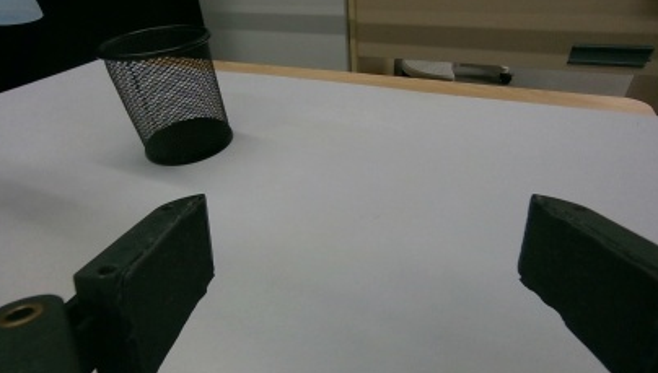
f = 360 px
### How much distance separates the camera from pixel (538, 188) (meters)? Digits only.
0.252

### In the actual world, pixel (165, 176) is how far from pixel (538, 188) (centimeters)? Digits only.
29.4

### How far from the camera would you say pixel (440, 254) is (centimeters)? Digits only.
21.0

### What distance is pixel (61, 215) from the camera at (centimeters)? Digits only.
26.8

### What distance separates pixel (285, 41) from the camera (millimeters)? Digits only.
1588

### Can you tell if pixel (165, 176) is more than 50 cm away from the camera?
No.

